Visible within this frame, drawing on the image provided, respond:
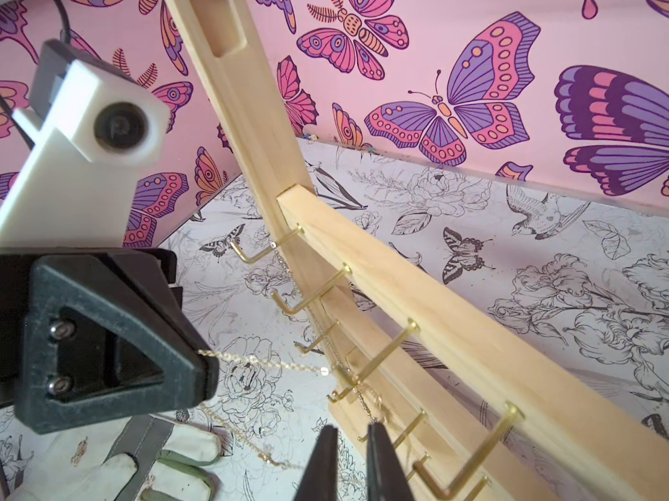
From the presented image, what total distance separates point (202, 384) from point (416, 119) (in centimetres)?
57.5

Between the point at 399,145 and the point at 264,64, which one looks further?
the point at 399,145

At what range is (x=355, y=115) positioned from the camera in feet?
2.241

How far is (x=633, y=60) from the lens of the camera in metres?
0.359

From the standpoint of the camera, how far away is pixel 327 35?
1.973ft

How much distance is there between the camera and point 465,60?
475 millimetres

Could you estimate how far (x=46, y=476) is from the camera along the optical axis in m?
0.409

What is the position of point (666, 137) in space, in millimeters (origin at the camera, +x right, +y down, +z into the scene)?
(400, -127, 380)

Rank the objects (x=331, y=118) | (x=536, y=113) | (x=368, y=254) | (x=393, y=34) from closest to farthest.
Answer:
(x=368, y=254)
(x=536, y=113)
(x=393, y=34)
(x=331, y=118)

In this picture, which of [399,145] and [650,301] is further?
[399,145]

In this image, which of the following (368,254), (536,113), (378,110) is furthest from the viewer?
(378,110)

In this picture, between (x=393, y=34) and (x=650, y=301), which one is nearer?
(x=650, y=301)

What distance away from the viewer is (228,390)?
423mm

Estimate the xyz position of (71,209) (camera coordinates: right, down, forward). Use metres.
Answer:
(-0.116, -0.017, 0.153)

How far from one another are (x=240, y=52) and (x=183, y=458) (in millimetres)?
398

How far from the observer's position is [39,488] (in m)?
0.401

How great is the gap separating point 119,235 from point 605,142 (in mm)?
549

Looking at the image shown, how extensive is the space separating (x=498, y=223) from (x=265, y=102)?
0.415 m

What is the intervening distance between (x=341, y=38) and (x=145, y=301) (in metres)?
0.586

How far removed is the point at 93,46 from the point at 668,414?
89.1cm

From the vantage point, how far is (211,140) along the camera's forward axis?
0.779m

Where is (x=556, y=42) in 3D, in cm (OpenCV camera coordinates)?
(27.1, -23.6, 39.4)

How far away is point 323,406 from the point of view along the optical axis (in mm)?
375
